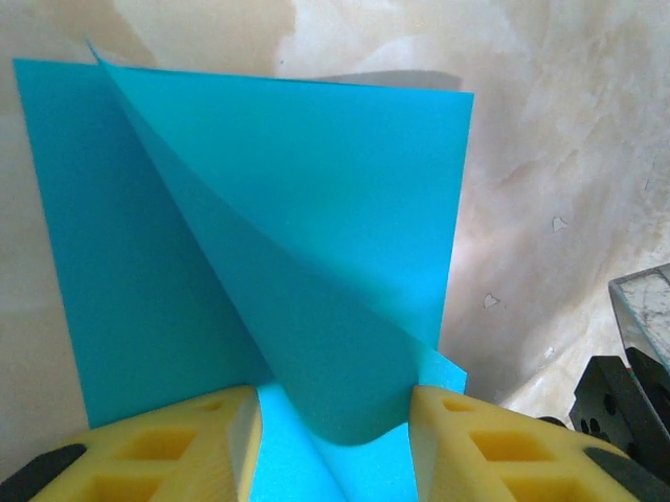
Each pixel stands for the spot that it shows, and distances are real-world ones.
The Euclidean distance from pixel <525, 238> to pixel <522, 44> measures 6.9 centimetres.
Out of pixel <375, 65> and pixel <522, 44>, closest to the camera is pixel <375, 65>.
Between pixel <525, 238> and pixel <244, 297>, the lens is nearest to pixel <244, 297>.
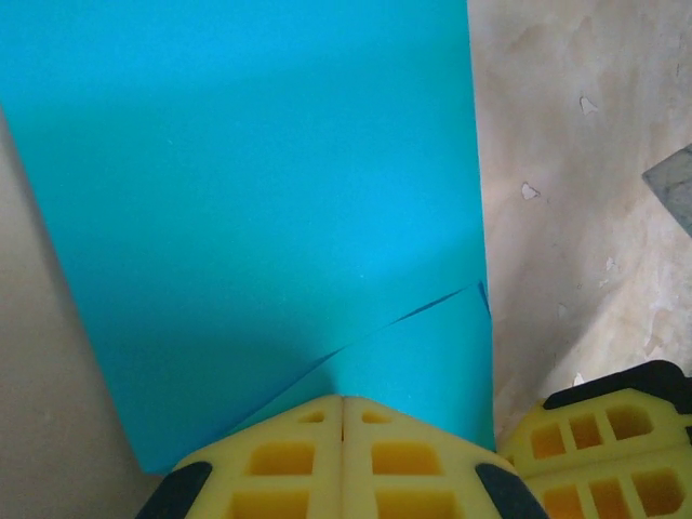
The Euclidean distance from pixel <444, 334> to pixel <256, 35> measures 8.6 centimetres.
Out of pixel <147, 421> and pixel <604, 310>, closest to the camera is pixel <147, 421>.
Between pixel <610, 318> and pixel <273, 471>, the lens is nearest to pixel <273, 471>.
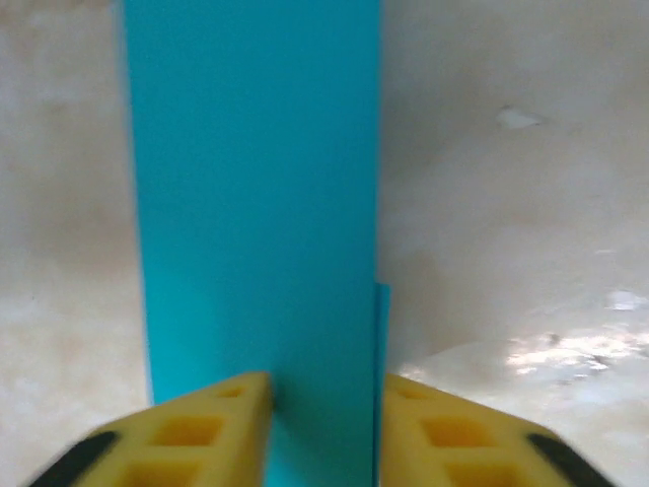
The Euclidean distance from pixel <634, 126> to pixel <502, 108> measures 3.1 centimetres.
Between pixel <237, 469> and pixel <489, 264>, the lens is nearest to pixel <237, 469>.
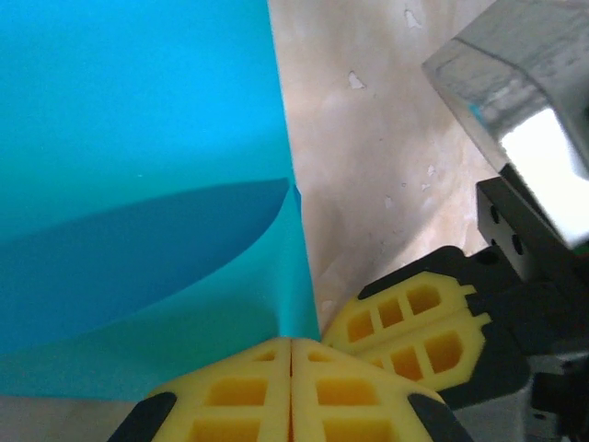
The Euclidean distance from pixel <32, 285> to pixel <62, 22> measures 4.5 centimetres.
Between pixel <294, 75> and pixel <32, 285>, the lens is nearest to pixel <32, 285>.
